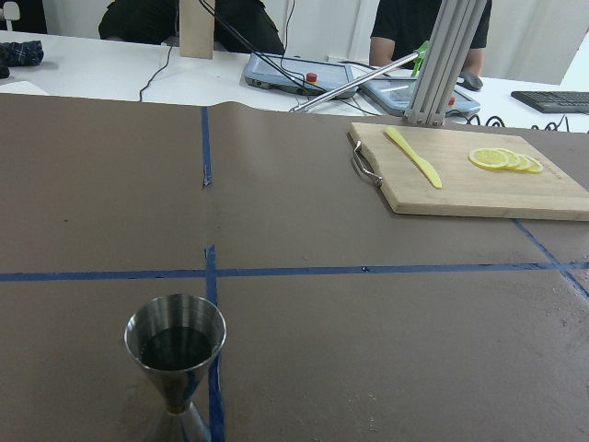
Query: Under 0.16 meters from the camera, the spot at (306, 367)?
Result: no
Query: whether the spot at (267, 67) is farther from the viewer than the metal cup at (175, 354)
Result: yes
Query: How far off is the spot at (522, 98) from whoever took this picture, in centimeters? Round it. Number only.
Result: 137
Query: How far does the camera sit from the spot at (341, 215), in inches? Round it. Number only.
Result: 20
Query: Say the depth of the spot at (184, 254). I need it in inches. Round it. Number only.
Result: 17
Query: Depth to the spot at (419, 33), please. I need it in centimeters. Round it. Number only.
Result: 169
